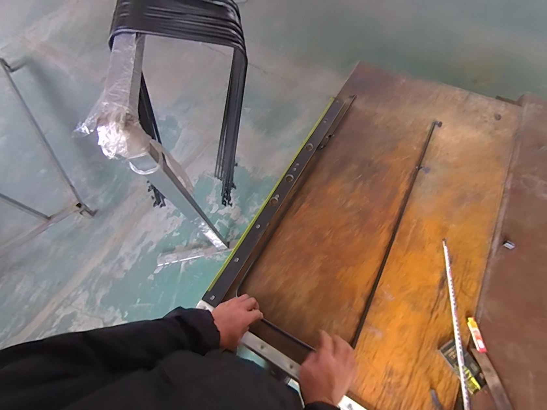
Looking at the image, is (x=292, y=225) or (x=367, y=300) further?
(x=292, y=225)

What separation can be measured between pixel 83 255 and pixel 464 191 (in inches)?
77.08

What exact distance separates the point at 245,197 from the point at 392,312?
3.898 feet

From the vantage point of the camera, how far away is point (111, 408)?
0.771 ft

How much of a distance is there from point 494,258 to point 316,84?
1.852 m

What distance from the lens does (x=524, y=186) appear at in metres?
0.816

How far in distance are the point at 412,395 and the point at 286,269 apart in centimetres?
40.7

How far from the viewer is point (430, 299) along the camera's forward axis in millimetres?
683

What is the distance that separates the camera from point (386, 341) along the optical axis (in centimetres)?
64.3

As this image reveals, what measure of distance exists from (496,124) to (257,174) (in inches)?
48.36

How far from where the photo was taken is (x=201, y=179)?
174.0 cm

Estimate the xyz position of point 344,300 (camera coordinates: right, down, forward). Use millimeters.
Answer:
(193, 259, 689)

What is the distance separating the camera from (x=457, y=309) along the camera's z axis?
2.199 ft

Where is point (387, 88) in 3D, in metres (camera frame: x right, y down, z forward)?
(0.463, -0.473, 1.039)

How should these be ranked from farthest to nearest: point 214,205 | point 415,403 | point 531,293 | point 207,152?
point 207,152, point 214,205, point 531,293, point 415,403

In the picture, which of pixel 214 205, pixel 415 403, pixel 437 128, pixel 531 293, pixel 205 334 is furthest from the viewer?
pixel 214 205

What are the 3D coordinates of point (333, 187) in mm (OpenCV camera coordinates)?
(200, -59, 846)

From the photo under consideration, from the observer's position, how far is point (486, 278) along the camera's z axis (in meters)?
0.704

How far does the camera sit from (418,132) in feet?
3.045

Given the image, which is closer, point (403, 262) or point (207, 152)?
point (403, 262)

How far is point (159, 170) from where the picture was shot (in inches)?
24.38

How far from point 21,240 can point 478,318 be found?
2.121m
